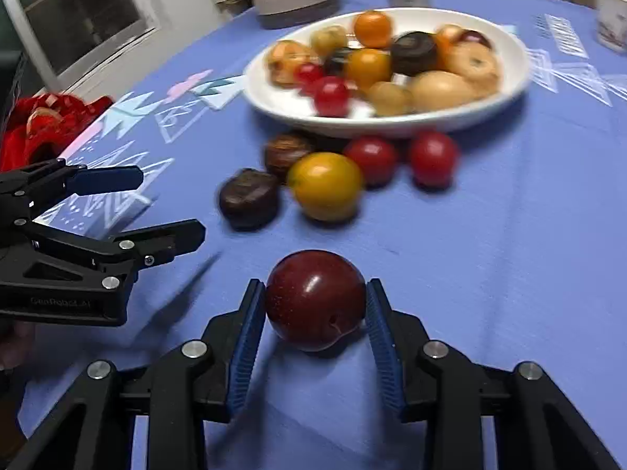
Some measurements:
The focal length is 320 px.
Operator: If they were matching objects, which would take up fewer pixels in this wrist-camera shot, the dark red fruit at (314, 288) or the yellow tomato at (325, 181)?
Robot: the yellow tomato
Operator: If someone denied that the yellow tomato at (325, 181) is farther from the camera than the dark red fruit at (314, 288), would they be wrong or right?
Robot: wrong
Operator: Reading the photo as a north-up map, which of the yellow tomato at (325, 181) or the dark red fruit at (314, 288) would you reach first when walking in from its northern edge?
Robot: the yellow tomato
